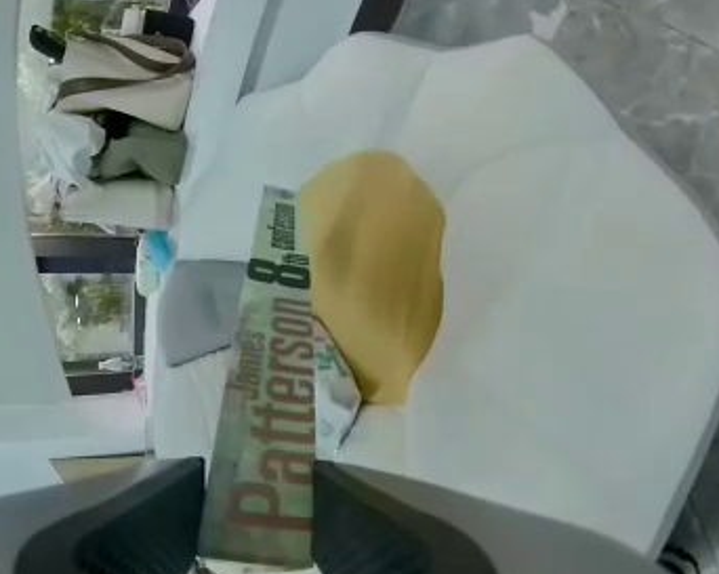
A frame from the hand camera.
please estimate depth for the book at (274, 366)
Use cm.
12 cm
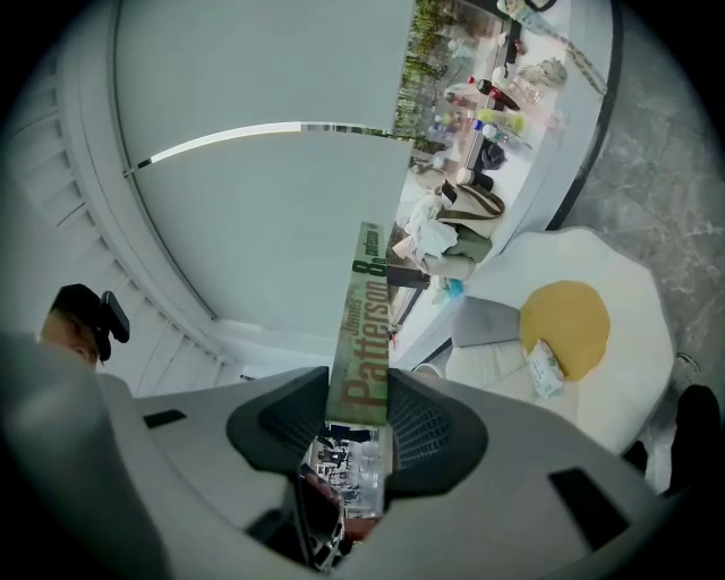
please estimate depth for the surface at (348, 310)
Use cm.
13 cm
